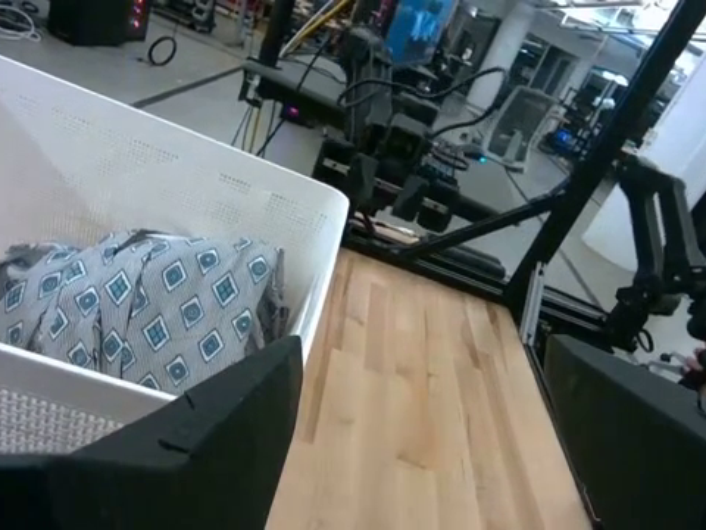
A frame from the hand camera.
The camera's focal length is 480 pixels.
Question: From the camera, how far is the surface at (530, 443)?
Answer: 0.573 metres

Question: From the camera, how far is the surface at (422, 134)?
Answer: 0.588 metres

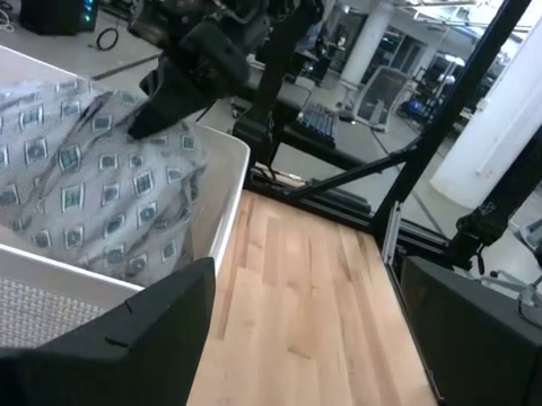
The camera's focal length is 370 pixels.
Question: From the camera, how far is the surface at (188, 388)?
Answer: 0.084 metres

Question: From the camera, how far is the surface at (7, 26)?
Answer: 3.543 metres

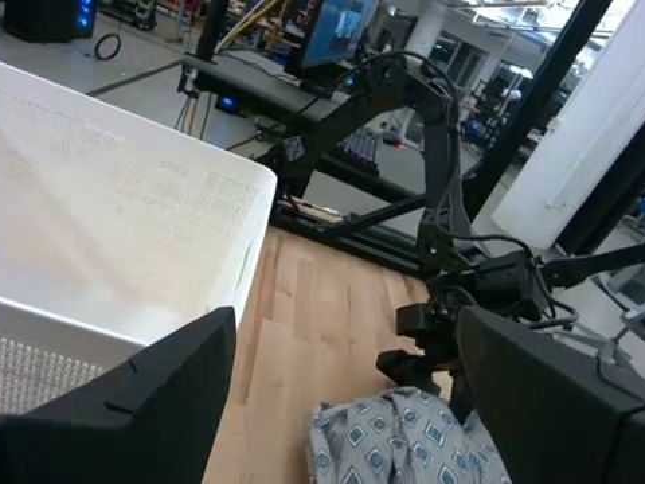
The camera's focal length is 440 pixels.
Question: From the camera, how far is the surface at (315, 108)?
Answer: 1.204 metres

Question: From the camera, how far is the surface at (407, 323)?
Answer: 0.503 metres

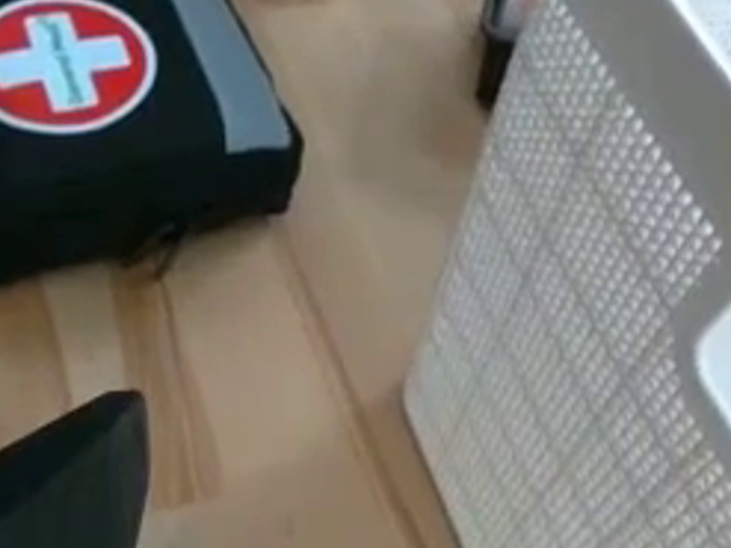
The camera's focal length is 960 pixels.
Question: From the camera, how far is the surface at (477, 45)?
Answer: 0.515 metres

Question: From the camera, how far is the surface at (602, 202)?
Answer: 0.216 metres

